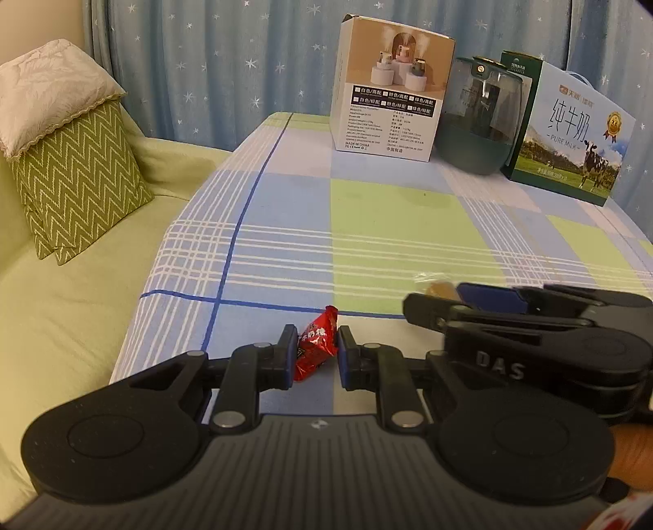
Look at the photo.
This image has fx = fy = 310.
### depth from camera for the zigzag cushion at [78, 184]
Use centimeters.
~61.7 centimeters.

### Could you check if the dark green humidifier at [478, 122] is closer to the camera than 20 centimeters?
No.

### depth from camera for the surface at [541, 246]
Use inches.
~10.6 inches.

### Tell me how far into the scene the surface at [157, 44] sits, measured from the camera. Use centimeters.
~72.2 centimeters.

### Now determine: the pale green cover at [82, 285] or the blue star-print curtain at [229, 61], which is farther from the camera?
The blue star-print curtain.

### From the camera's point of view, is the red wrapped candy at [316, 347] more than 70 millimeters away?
Yes.

